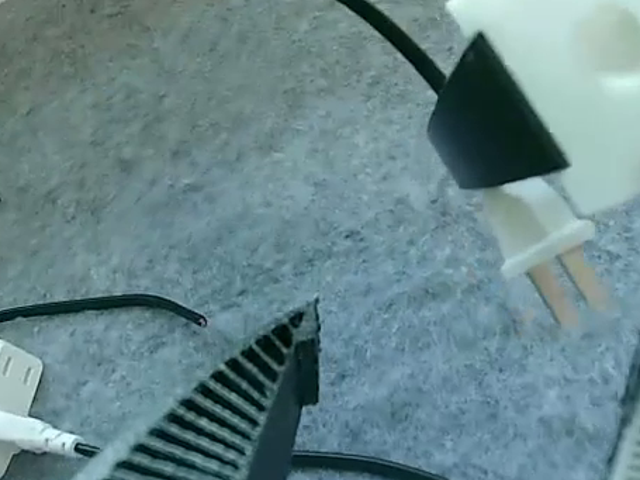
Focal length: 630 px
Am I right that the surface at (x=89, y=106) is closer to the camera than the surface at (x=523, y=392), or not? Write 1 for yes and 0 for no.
0
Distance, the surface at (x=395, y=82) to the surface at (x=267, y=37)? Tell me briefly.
Straight-line distance, the surface at (x=395, y=82) to the surface at (x=267, y=37): 0.079 m.
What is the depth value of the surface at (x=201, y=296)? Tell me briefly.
Seen from the camera, the surface at (x=201, y=296) lies at a depth of 0.261 m.
